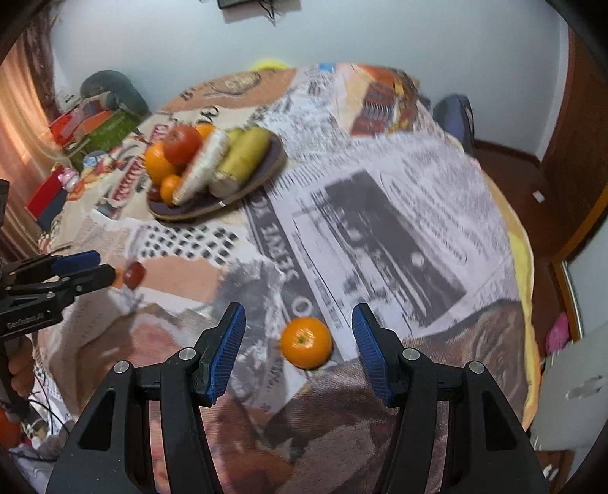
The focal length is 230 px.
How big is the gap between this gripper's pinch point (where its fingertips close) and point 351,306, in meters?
0.06

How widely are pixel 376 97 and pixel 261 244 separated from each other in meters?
0.37

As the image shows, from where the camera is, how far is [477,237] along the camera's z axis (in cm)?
18.4

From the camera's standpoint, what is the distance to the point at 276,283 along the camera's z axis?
0.19 meters

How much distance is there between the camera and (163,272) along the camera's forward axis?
0.664 ft

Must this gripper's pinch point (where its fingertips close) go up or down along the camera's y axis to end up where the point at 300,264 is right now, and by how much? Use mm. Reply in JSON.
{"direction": "up", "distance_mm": 25}

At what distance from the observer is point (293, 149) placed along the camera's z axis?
0.30 meters

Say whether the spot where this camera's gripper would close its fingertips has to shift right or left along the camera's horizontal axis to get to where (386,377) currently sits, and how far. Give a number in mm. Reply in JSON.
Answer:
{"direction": "right", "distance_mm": 30}

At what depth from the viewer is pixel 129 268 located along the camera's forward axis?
194 mm

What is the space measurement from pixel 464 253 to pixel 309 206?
160 millimetres

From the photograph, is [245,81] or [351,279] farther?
[245,81]

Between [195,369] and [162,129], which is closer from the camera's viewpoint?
[195,369]

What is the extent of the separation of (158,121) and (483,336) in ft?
2.24

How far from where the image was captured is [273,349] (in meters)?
0.16

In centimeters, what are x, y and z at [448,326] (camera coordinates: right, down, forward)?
(11.3, 5.6, 14.4)

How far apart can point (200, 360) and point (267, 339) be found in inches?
3.75

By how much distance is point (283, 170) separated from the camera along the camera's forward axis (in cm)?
26.9

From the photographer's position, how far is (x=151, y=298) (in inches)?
7.26

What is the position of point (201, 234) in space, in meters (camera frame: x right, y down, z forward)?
(-0.097, -0.017, 0.225)

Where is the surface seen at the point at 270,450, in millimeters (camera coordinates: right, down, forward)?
(-16, 121, 105)

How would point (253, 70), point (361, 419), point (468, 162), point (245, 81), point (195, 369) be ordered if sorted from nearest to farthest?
point (195, 369)
point (361, 419)
point (468, 162)
point (245, 81)
point (253, 70)

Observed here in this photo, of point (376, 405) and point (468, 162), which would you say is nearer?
point (376, 405)

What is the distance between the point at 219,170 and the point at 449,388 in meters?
0.25

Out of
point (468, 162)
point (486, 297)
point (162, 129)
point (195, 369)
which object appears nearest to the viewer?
point (195, 369)

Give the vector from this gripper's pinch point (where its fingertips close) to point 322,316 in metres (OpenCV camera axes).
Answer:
(0.018, 0.012, 0.040)

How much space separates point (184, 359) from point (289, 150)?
29.2cm

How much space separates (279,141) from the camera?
0.28m
